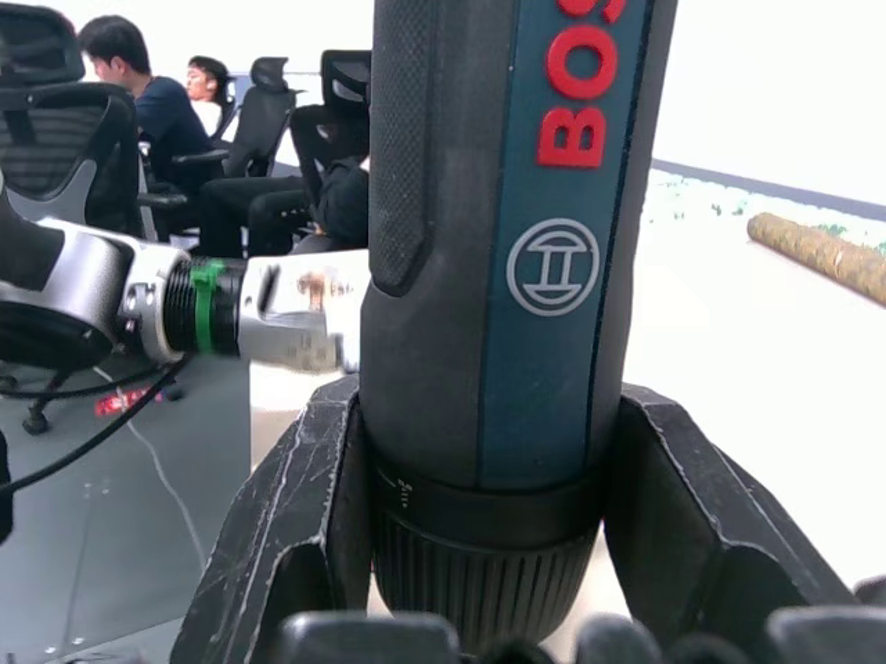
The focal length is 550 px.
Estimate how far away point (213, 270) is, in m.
0.266
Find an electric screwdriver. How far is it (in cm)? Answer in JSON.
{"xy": [515, 109], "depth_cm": 5.7}
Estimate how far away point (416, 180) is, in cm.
6.2
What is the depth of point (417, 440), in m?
0.070
